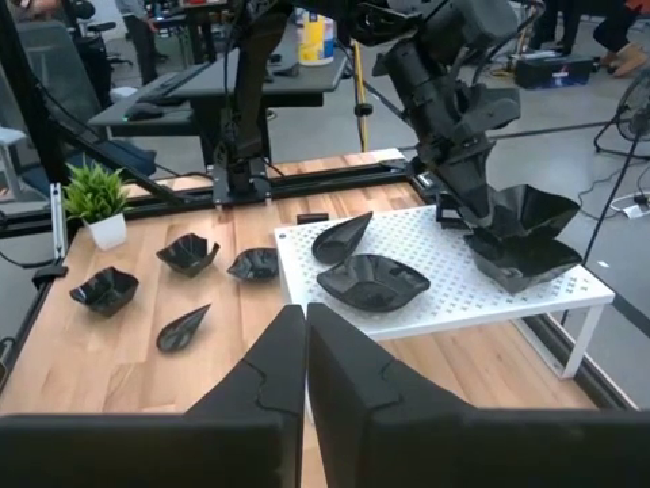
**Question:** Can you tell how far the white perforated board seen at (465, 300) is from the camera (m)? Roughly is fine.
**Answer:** In this image, the depth of the white perforated board seen at (465, 300) is roughly 0.45 m.

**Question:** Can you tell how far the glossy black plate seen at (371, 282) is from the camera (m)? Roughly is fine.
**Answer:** In this image, the depth of the glossy black plate seen at (371, 282) is roughly 0.44 m.

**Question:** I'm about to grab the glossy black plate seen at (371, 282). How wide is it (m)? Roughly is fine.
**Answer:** The true width of the glossy black plate seen at (371, 282) is 0.09 m.

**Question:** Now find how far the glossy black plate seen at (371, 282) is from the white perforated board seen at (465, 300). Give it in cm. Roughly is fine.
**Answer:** The distance from the white perforated board seen at (465, 300) to the glossy black plate seen at (371, 282) is 10 cm.

